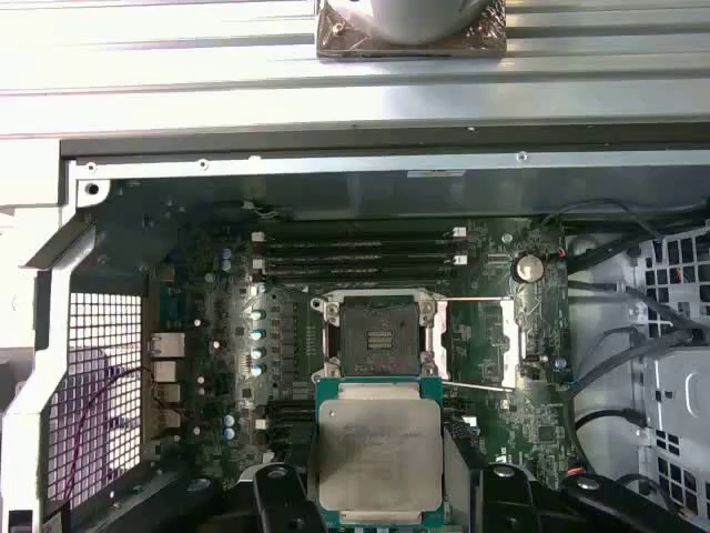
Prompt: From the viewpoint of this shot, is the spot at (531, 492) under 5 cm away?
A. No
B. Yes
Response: A. No

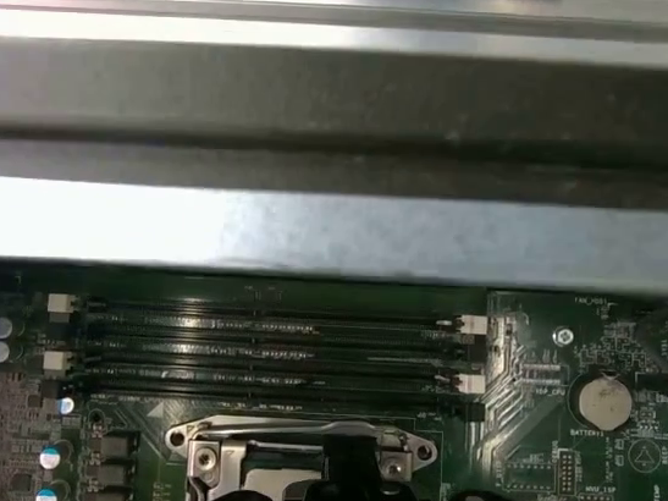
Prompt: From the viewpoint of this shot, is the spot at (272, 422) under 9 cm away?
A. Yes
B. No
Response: B. No

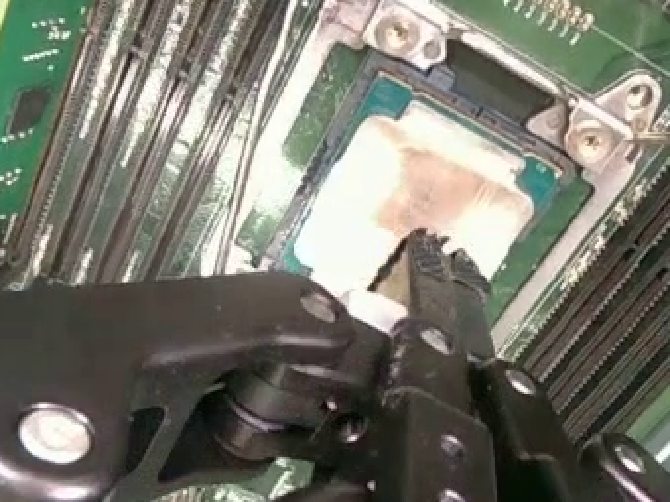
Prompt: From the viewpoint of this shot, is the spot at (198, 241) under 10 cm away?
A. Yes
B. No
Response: B. No

